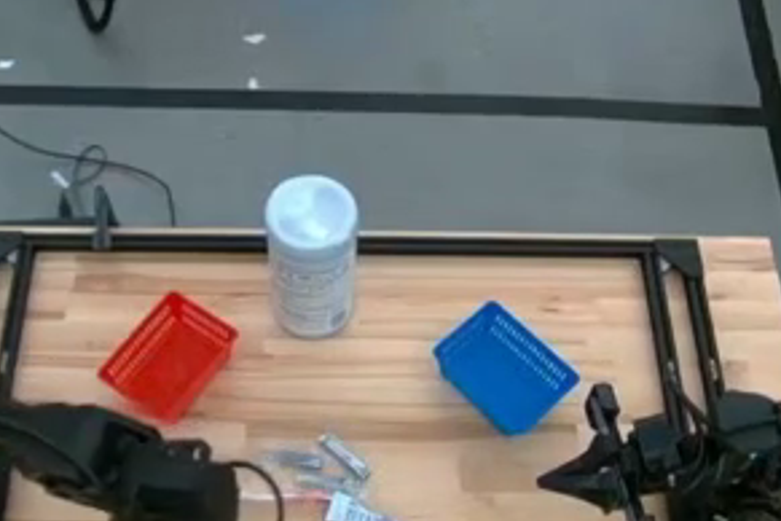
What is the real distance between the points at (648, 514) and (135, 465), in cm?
48.5
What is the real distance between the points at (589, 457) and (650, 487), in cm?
6.6
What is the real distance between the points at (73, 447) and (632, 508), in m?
0.54
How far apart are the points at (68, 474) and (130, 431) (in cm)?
7.4
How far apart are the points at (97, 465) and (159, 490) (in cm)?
5.8
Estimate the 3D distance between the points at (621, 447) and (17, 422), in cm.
57.8
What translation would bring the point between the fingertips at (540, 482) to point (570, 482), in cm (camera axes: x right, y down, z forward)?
2.7, -0.2, -1.3
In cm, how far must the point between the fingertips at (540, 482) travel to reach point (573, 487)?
3.2
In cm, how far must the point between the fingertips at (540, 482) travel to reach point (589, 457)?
5.4
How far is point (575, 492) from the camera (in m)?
0.88
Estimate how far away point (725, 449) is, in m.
0.81
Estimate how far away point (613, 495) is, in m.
0.85
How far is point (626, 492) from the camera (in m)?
0.86
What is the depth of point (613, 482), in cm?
84.5
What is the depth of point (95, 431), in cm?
71.1
